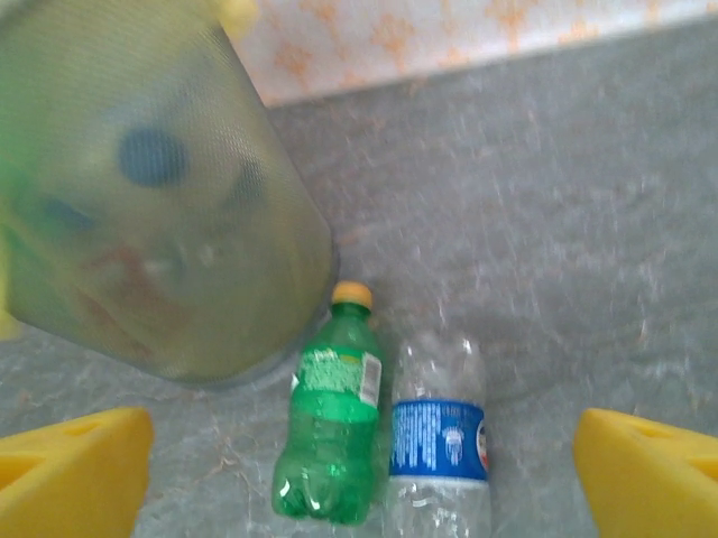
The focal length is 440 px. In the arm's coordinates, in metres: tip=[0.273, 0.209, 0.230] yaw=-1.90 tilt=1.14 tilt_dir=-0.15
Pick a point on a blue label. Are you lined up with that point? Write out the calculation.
Blue label: at (440, 436)
Going straight down, the gripper lands at: (497, 535)
Offset right in the picture ≈ -0.016 m
Offset up in the picture ≈ 0.043 m
Picture right, in the arm's axes = (cos(yaw), sin(yaw)) = (cos(-1.90), sin(-1.90)) = (-0.323, -0.946)
Picture up, in the arm's axes = (-sin(yaw), cos(yaw)) = (0.946, -0.323)
Move = offset right × picture right + offset up × picture up = -0.016 × (-0.323, -0.946) + 0.043 × (0.946, -0.323) = (0.046, 0.001) m
New position = tip + move = (0.273, 0.209) + (0.046, 0.001) = (0.319, 0.210) m
Length of the move = √(0.046² + 0.001²) = 0.046 m
Lined up (within 0.02 m)? 0.046 ≥ 0.02, so no
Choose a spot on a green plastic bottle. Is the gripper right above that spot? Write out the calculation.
Green plastic bottle: at (322, 481)
Going straight down, the gripper lands at: (497, 535)
Offset right in the picture ≈ -0.088 m
Offset up in the picture ≈ 0.025 m
Picture right, in the arm's axes = (cos(yaw), sin(yaw)) = (cos(-1.90), sin(-1.90)) = (-0.323, -0.946)
Picture up, in the arm's axes = (-sin(yaw), cos(yaw)) = (0.946, -0.323)
Move = offset right × picture right + offset up × picture up = -0.088 × (-0.323, -0.946) + 0.025 × (0.946, -0.323) = (0.052, 0.075) m
New position = tip + move = (0.273, 0.209) + (0.052, 0.075) = (0.325, 0.284) m
Length of the move = √(0.052² + 0.075²) = 0.091 m
Lined up (within 0.02 m)? 0.091 ≥ 0.02, so no
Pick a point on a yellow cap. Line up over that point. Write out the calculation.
Yellow cap: at (348, 291)
Going straight down, the gripper lands at: (497, 535)
Offset right in the picture ≈ -0.076 m
Offset up in the picture ≈ 0.157 m
Picture right, in the arm's axes = (cos(yaw), sin(yaw)) = (cos(-1.90), sin(-1.90)) = (-0.323, -0.946)
Picture up, in the arm's axes = (-sin(yaw), cos(yaw)) = (0.946, -0.323)
Move = offset right × picture right + offset up × picture up = -0.076 × (-0.323, -0.946) + 0.157 × (0.946, -0.323) = (0.173, 0.021) m
New position = tip + move = (0.273, 0.209) + (0.173, 0.021) = (0.446, 0.230) m
Length of the move = √(0.173² + 0.021²) = 0.174 m
Lined up already (within 0.02 m)? 0.174 ≥ 0.02, so no
